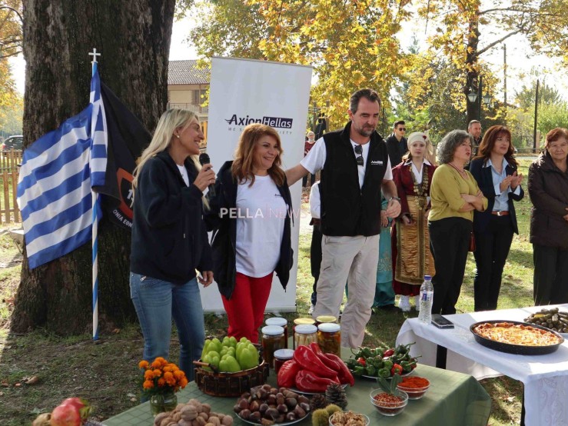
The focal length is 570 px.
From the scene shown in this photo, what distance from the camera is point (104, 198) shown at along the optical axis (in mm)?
5382

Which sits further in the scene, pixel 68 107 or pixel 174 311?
pixel 68 107

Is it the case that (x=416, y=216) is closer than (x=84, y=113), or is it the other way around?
(x=84, y=113)

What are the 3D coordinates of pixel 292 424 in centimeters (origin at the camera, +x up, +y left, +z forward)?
(-83, -3, 226)

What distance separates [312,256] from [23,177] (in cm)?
310

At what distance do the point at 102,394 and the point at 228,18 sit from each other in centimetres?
2109

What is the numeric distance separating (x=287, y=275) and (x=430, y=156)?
3.28 metres

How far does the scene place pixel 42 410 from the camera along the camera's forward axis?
3.97 m

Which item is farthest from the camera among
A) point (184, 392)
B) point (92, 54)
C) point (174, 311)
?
point (92, 54)

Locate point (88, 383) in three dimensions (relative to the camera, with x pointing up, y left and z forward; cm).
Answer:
(-134, 154, 446)

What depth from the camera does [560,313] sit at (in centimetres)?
370

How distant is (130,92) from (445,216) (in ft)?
10.6

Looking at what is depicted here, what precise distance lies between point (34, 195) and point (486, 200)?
434cm

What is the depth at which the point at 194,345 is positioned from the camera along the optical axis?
11.7 feet

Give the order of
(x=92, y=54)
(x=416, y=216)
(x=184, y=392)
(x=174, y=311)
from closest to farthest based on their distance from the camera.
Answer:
(x=184, y=392)
(x=174, y=311)
(x=92, y=54)
(x=416, y=216)

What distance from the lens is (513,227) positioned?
5.83 meters

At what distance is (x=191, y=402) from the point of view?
2138mm

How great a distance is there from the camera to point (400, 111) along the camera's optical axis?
161 feet

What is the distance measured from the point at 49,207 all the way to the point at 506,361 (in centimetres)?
431

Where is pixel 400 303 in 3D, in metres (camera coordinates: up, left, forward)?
(-1.04, -1.34, 6.69)

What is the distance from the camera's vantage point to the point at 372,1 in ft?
33.3

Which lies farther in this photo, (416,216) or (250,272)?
(416,216)

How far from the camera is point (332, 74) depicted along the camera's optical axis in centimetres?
1245
